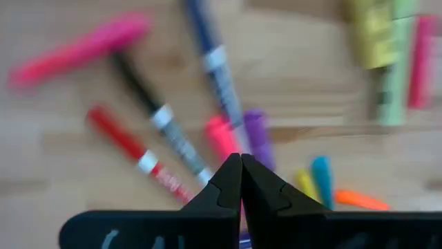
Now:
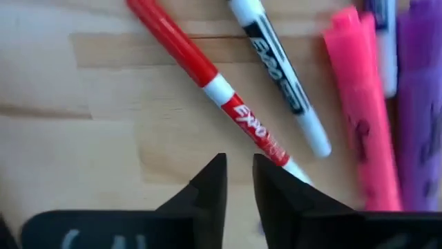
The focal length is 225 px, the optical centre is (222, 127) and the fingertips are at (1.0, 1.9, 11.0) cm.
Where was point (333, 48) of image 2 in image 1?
[212, 137]
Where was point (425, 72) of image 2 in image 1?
[259, 147]
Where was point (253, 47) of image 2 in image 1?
[167, 136]
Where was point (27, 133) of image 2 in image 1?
out of view
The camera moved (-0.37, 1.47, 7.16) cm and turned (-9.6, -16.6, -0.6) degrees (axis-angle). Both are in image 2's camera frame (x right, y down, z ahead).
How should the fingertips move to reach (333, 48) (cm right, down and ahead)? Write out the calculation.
In image 1: (212, 137)
Lens distortion: small
Without the rotation = (212, 137) rotated by (9.6, 16.6, 0.6) degrees = (279, 99)
Shift in x = 279 - 333 = -54 px
Pixels from centre = 279 - 222 = 57 px
Depth = (focal length · move right - pixels from centre · move ahead) / shift = (225 · (-0.37) - 57 · 7.16) / (-54) = (-83.25 - 408.12) / (-54) = -491.37 / (-54) = 9.1 cm
Right of the camera = (x - centre x) · depth / focal length = (333 - 222) · 9.1 / 225 = 4.5 cm
Down from the camera = (y - centre y) · depth / focal length = (48 - 127) · 9.1 / 225 = -3.2 cm
Offset = (right, down, depth) - fingertips = (4.5, -3.2, 9.1) - (1.0, 1.9, 11.0) = (3.5, -5.1, -1.9) cm
Between the fingers? no
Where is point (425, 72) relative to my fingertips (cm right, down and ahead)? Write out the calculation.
In image 1: (259, 147)
Lens distortion: small
Without the rotation = (259, 147) rotated by (9.6, 16.6, 0.6) degrees = (331, 110)
Shift in x = 331 - 425 = -94 px
Pixels from centre = 331 - 222 = 109 px
Depth = (focal length · move right - pixels from centre · move ahead) / shift = (225 · (-0.37) - 109 · 7.16) / (-94) = (-83.25 - 780.44) / (-94) = -863.69 / (-94) = 9.2 cm
Right of the camera = (x - centre x) · depth / focal length = (425 - 222) · 9.2 / 225 = 8.3 cm
Down from the camera = (y - centre y) · depth / focal length = (72 - 127) · 9.2 / 225 = -2.2 cm
Offset = (right, down, depth) - fingertips = (8.3, -2.2, 9.2) - (1.0, 1.9, 11.0) = (7.3, -4.1, -1.8) cm
Between the fingers? no
